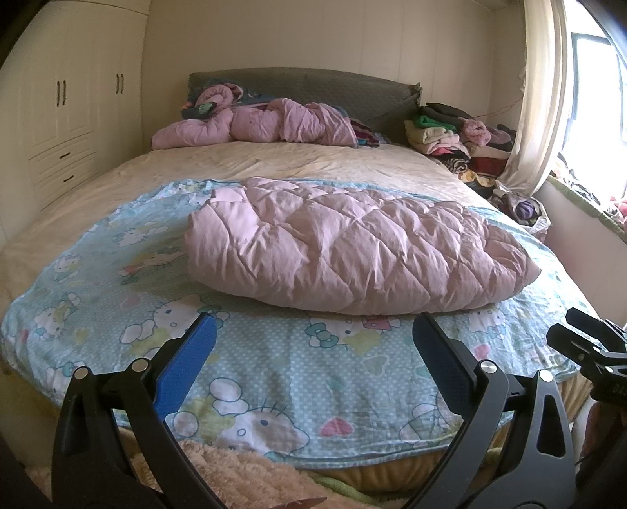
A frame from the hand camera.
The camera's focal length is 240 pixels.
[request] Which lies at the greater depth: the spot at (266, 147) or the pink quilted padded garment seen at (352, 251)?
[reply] the spot at (266, 147)
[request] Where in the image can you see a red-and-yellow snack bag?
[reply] I can't answer that: there isn't a red-and-yellow snack bag in the photo.
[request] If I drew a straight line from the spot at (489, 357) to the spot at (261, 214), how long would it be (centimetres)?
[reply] about 37.7 cm
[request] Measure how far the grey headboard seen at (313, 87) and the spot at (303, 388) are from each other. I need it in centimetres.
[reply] about 214.1 cm
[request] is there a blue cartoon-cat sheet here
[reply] yes
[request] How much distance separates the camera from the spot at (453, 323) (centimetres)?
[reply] about 30.0 cm
